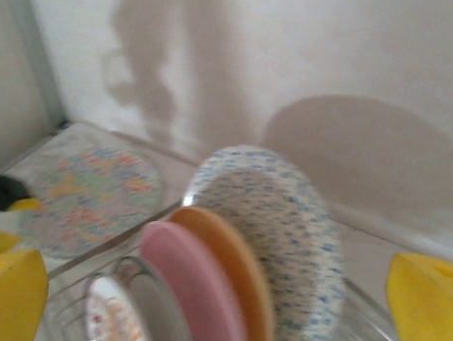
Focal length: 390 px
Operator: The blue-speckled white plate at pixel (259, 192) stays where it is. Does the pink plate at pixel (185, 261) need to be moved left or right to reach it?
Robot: right
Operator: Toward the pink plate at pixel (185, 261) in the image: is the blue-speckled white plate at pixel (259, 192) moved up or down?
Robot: down
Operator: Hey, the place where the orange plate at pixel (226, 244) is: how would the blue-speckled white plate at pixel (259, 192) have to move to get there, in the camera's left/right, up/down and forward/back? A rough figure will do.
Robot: left: 4 cm / down: 4 cm / back: 7 cm
